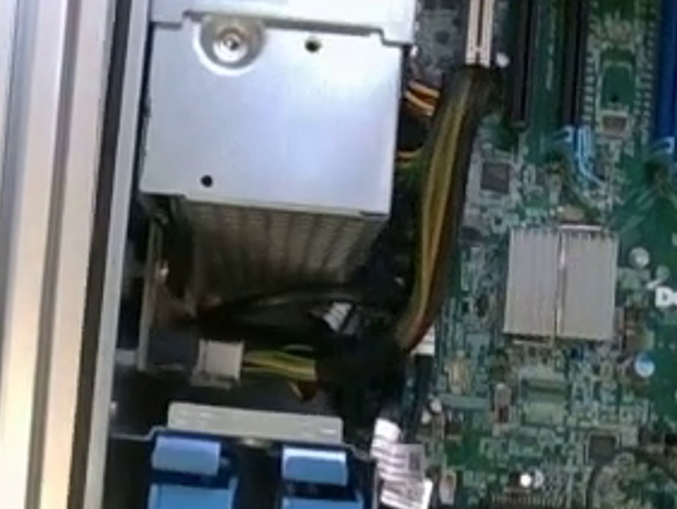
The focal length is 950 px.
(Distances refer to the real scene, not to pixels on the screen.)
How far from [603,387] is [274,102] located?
0.680ft

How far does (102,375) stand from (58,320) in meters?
0.181

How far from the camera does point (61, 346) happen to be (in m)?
0.388

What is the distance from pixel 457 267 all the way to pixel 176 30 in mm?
179

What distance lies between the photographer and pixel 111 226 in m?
0.226

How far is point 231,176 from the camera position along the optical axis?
235 mm

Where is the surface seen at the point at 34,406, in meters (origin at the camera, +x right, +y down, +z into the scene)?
(-0.127, 0.063, 0.383)

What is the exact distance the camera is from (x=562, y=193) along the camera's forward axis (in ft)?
1.285

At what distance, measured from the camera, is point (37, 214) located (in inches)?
15.62

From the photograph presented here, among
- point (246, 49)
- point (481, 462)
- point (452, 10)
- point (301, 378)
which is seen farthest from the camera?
point (452, 10)

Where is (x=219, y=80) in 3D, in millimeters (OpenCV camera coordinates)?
(-29, -42, 238)

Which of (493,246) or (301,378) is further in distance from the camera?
(493,246)

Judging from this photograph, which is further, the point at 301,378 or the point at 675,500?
the point at 675,500

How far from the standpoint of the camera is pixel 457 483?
0.368m

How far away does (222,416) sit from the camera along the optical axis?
23.3 centimetres

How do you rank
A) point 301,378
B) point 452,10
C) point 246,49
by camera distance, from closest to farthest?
point 246,49, point 301,378, point 452,10

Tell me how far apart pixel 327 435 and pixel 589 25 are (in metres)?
0.241

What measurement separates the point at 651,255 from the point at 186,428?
23.2 centimetres

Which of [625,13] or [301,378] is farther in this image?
[625,13]

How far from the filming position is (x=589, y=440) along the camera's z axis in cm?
37.5

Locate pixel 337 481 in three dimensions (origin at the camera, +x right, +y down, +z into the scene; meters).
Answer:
(0.000, 0.056, 0.229)

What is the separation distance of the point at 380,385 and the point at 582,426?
99 millimetres

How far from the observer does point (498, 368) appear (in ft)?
1.237
